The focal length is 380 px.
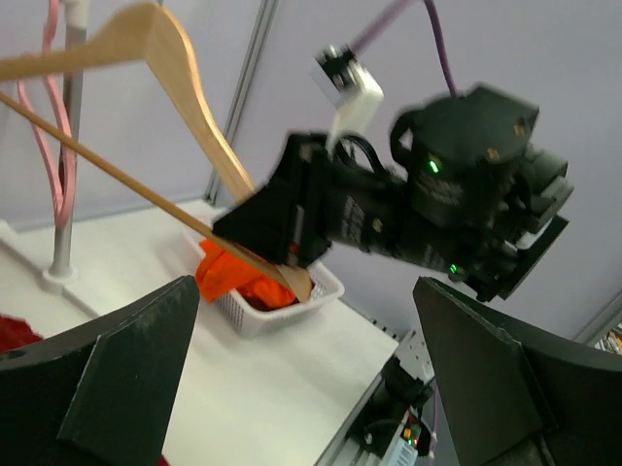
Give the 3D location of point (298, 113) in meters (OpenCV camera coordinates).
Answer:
(-0.036, -0.329, 1.009)

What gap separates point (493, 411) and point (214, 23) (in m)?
1.02

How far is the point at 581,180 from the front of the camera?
0.73m

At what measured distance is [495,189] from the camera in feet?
0.63

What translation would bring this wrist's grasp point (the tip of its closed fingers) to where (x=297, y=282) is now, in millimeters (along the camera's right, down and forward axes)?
(-10, 19, 167)

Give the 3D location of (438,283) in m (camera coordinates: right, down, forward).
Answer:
(0.044, 0.016, 0.131)

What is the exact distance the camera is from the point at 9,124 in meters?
0.66

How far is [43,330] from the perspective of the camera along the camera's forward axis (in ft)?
1.93

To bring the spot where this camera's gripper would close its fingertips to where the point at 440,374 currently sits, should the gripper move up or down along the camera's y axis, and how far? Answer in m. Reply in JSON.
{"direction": "down", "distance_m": 0.025}

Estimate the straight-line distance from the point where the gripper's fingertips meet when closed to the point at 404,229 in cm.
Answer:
12.1

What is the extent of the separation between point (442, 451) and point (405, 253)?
23.66 inches

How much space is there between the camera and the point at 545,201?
0.25 meters

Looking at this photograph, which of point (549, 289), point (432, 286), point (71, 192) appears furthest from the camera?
point (549, 289)

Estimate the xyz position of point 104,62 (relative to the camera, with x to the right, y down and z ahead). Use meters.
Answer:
(-0.185, -0.155, 0.333)

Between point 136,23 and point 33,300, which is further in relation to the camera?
point 33,300

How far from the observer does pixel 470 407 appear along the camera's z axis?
100mm

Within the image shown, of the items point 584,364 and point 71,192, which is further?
point 71,192

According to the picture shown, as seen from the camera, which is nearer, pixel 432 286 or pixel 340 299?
pixel 432 286

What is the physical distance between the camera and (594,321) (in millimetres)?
771

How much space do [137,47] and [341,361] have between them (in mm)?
666

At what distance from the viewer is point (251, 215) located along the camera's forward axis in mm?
303

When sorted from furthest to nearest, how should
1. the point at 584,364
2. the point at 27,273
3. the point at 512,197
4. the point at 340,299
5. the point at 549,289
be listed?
1. the point at 340,299
2. the point at 549,289
3. the point at 27,273
4. the point at 512,197
5. the point at 584,364

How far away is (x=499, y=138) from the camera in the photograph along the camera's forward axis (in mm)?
183

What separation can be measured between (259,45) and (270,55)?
0.145ft

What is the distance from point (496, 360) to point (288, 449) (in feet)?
1.91

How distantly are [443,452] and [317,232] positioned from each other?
0.62m

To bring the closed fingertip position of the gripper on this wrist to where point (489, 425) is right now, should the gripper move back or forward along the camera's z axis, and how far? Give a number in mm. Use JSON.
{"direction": "back", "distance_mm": 59}
